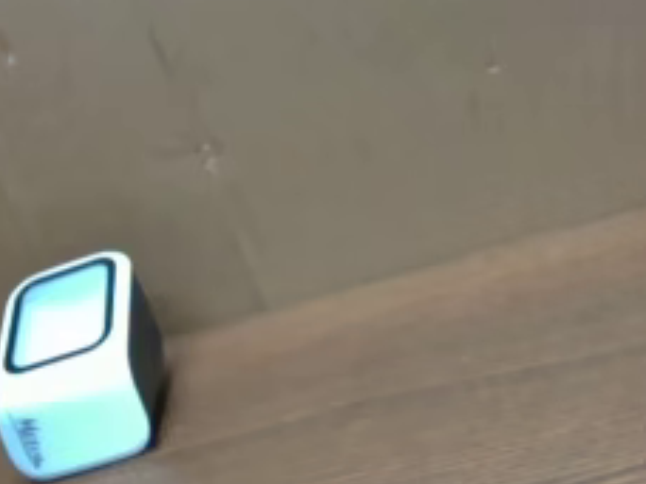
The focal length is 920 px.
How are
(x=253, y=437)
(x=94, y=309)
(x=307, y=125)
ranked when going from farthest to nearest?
(x=307, y=125) → (x=94, y=309) → (x=253, y=437)

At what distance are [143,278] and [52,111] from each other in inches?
5.20

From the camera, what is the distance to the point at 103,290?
56.0cm

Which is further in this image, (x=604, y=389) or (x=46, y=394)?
(x=46, y=394)

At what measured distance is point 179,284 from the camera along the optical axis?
2.158 feet

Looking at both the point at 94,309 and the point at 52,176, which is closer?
the point at 94,309

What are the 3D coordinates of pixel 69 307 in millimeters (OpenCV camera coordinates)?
(-157, 40, 558)

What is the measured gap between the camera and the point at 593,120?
58.4 centimetres

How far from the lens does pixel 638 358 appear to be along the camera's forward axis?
0.454 metres

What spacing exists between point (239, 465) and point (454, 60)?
0.913 feet

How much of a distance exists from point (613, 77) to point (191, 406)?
32.5 centimetres

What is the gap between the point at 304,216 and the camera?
2.059ft

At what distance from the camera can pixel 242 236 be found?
2.093ft

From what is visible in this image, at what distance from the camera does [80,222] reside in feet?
2.123

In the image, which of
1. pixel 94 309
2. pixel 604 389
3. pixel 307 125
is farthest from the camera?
pixel 307 125

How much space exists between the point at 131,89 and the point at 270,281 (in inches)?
6.35

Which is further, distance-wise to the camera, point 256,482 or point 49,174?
point 49,174

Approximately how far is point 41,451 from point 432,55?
0.334 meters

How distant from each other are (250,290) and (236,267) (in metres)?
0.020

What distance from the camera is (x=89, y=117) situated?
61.6cm

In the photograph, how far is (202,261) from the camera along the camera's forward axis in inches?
25.54

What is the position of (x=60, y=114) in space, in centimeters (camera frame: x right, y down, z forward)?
(-17.7, -8.5, 61.7)

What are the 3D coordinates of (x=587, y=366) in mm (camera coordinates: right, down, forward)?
(131, 62, 460)
